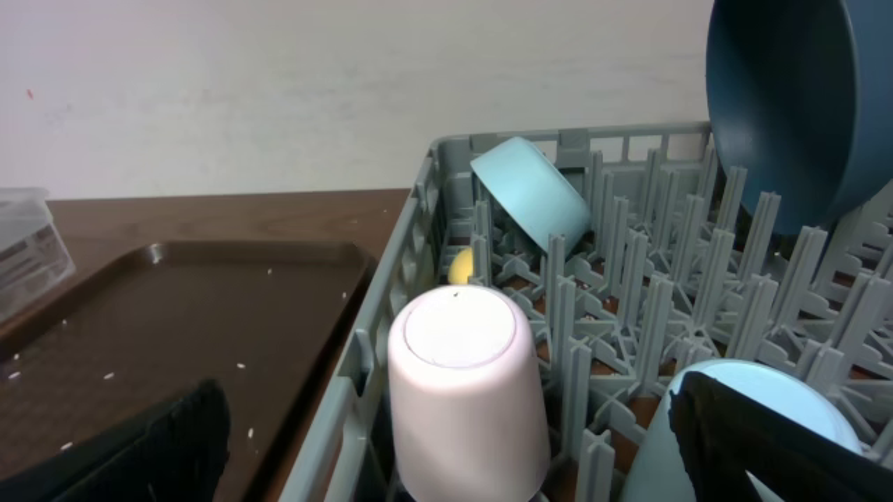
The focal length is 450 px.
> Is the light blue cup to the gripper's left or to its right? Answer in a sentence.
In the photo, the light blue cup is found to the right of the gripper.
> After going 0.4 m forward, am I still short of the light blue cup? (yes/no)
No
